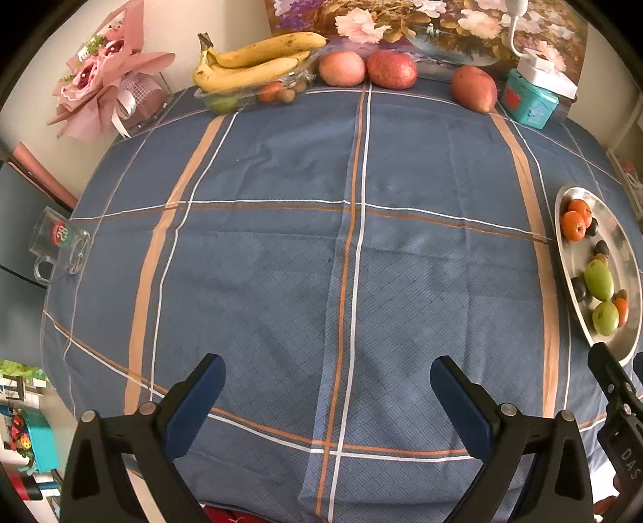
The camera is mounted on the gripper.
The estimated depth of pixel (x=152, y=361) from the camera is 198 millimetres.
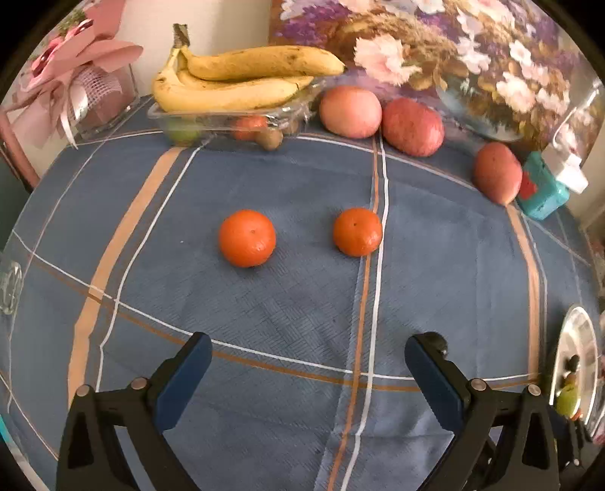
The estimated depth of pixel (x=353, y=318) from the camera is 153 millimetres.
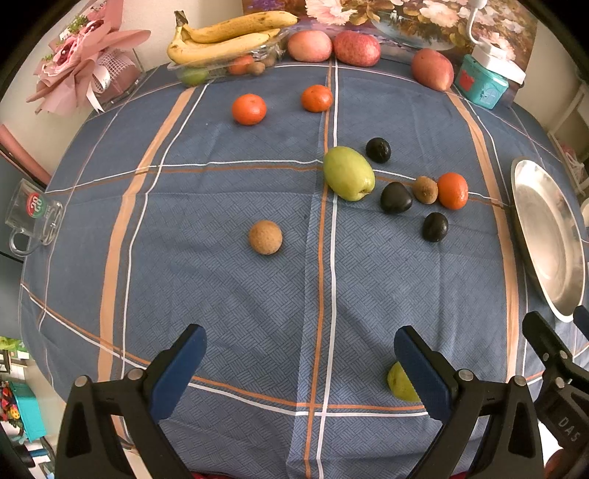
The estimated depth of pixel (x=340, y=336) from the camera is 157 millimetres.
